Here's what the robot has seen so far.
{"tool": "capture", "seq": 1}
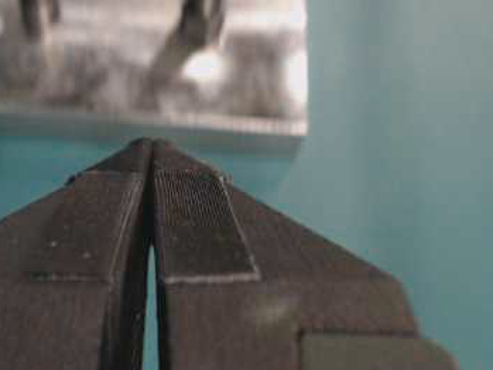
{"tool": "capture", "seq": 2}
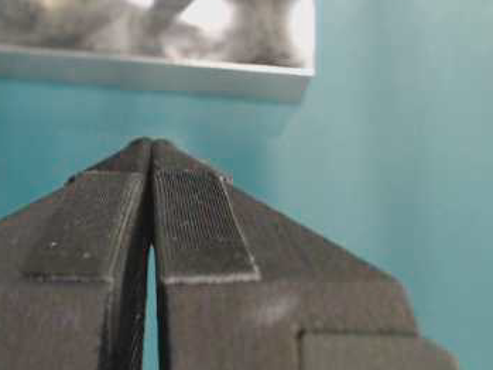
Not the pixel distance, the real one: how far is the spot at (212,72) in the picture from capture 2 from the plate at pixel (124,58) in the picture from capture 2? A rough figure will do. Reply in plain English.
The 3D distance between the spot at (212,72) in the picture from capture 2 and the plate at pixel (124,58) in the picture from capture 2 comes to 3 cm.
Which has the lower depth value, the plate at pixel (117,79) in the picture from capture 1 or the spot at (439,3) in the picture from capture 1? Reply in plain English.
Comparing the plate at pixel (117,79) in the picture from capture 1 with the spot at (439,3) in the picture from capture 1, the nearer to the camera is the plate at pixel (117,79) in the picture from capture 1.
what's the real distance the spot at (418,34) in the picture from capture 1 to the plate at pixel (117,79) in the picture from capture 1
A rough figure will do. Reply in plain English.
Straight-line distance, the spot at (418,34) in the picture from capture 1 to the plate at pixel (117,79) in the picture from capture 1: 13 cm.
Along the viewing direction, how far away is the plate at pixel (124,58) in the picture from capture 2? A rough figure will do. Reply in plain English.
The plate at pixel (124,58) in the picture from capture 2 lies at roughly 31 cm from the camera.
